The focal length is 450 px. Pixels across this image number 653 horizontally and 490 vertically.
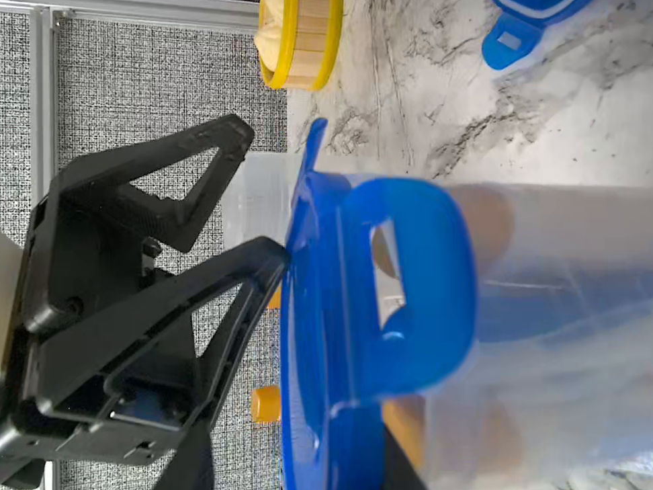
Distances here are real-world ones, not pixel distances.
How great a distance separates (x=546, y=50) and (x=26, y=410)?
0.269m

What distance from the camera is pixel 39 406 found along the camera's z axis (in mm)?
138

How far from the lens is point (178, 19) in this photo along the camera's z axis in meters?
0.702

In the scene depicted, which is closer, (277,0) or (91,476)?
(277,0)

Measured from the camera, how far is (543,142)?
0.784 ft

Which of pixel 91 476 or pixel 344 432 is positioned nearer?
pixel 344 432

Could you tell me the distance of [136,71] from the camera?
71.0 centimetres

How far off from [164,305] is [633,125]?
0.200m

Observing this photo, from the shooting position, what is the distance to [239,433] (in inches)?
32.19

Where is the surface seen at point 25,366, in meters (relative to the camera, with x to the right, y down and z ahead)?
(-0.105, 0.039, 0.154)

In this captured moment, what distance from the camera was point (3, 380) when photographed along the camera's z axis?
0.152 m

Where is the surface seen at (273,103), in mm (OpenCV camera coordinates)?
(-100, -243, 795)

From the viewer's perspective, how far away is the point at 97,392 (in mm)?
152

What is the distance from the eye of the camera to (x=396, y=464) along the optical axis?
0.084 m

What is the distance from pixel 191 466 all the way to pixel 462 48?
0.945ft

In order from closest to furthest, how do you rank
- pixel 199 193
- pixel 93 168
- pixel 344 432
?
pixel 344 432
pixel 93 168
pixel 199 193

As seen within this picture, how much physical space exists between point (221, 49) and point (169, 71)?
9.8 cm
